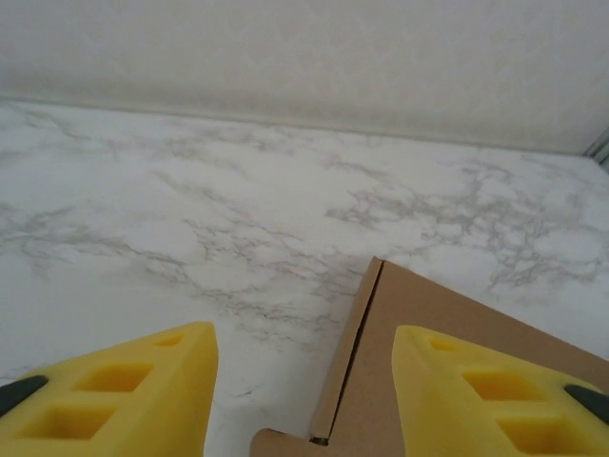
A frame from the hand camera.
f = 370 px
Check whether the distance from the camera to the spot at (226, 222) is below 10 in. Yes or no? no
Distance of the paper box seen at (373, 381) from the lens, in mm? ~261 mm
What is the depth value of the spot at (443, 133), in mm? ~628 mm
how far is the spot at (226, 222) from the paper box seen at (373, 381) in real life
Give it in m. ~0.213 m
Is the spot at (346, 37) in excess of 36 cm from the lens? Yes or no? yes
